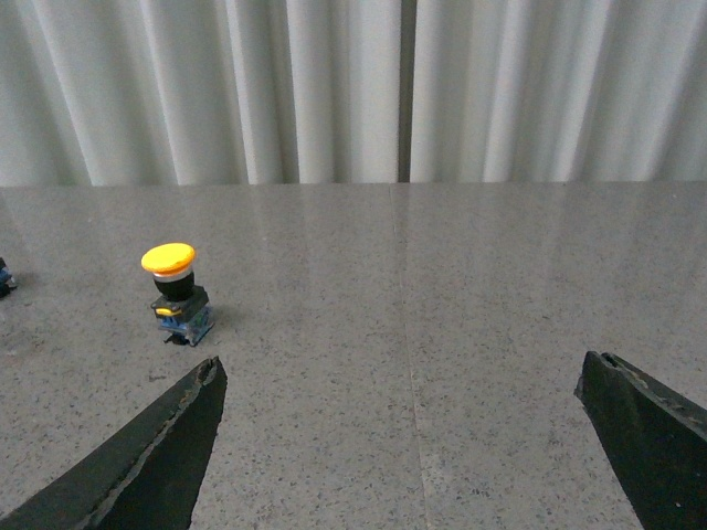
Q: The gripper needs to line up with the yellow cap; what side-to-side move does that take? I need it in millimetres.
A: left: 145
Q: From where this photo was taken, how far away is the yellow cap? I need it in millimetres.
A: 327
